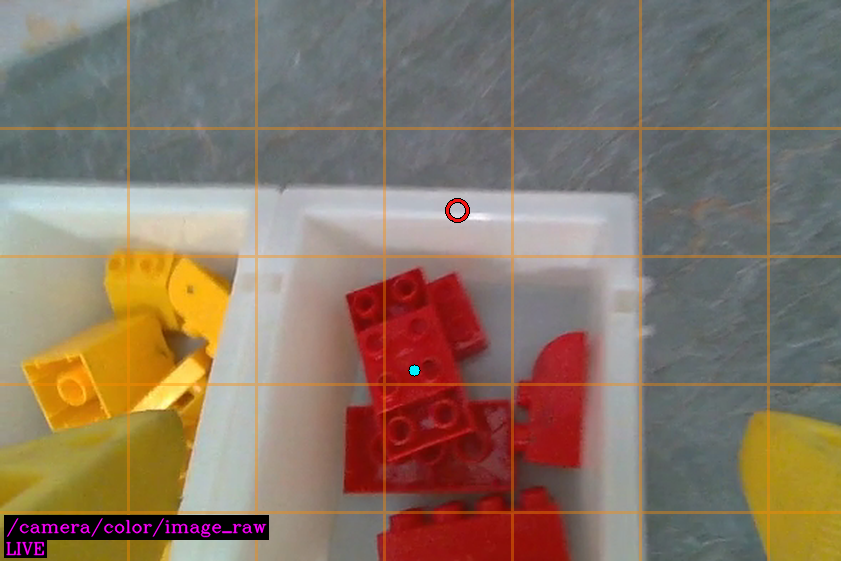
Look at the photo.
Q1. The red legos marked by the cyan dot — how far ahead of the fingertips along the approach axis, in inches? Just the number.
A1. 3.5

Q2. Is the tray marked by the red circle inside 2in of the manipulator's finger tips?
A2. Nope.

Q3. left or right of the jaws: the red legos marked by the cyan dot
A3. left

